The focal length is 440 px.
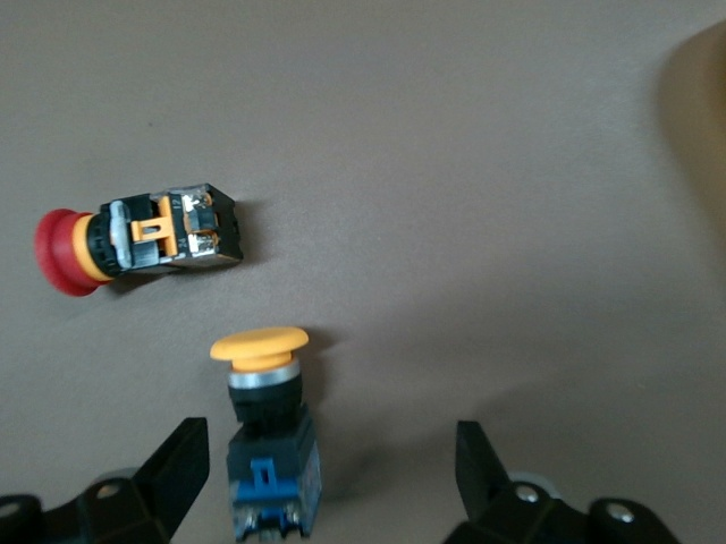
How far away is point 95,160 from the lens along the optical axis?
21.6 cm

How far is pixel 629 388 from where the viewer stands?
0.195 meters

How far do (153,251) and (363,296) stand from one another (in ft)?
0.300

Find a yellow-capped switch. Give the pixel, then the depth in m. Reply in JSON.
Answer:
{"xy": [266, 425], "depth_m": 0.171}

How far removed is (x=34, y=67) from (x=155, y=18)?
0.067 metres

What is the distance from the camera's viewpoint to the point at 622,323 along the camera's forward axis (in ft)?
0.645

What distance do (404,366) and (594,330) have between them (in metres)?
0.088

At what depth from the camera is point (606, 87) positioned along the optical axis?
202 millimetres

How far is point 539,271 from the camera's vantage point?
20.0 cm

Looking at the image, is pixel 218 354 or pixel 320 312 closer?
pixel 218 354

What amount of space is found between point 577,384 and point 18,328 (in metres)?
0.268

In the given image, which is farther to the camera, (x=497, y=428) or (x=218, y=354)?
(x=497, y=428)

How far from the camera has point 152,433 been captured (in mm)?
207

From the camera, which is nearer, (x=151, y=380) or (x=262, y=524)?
(x=262, y=524)

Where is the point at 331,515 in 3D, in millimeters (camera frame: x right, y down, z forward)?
(-16, 111, 200)

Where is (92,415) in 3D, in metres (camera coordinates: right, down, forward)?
(-0.131, 0.068, 0.209)

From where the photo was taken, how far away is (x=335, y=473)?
201 millimetres

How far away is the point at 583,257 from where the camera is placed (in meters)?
0.199
